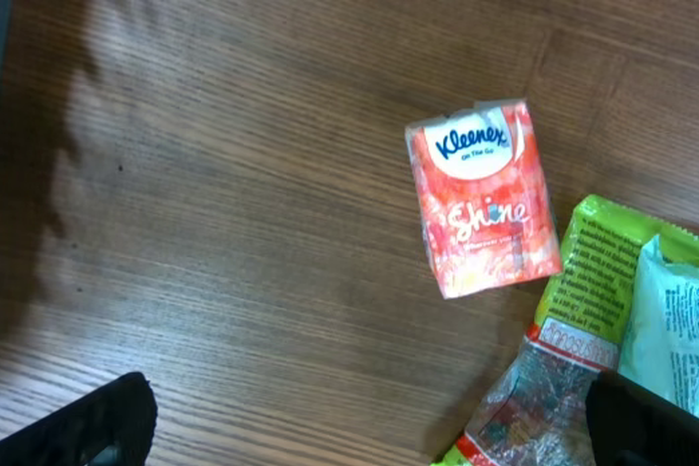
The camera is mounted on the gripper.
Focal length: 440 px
Want the green snack bag @ (522, 442) farther from the image centre? Push it from which side, right or left?
Answer: left
Want the small red packet @ (493, 247) closer to the image centre? Push it from which side, left or right?
Answer: right
